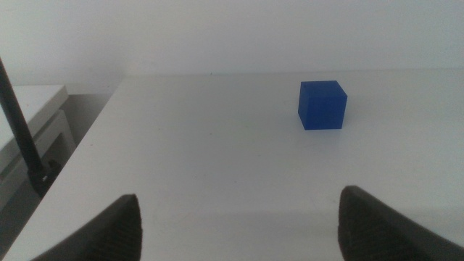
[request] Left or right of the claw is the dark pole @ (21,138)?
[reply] To reach the dark pole @ (21,138), the hand has to go left.
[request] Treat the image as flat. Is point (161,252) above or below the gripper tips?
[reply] In the image, point (161,252) is below the gripper tips.
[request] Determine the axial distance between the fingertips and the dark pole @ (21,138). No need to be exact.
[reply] Moving straight along its axis, the tool tip reaches the level of the dark pole @ (21,138) after 31 cm.
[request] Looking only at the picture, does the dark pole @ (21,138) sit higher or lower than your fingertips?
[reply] The dark pole @ (21,138) is higher in the picture.
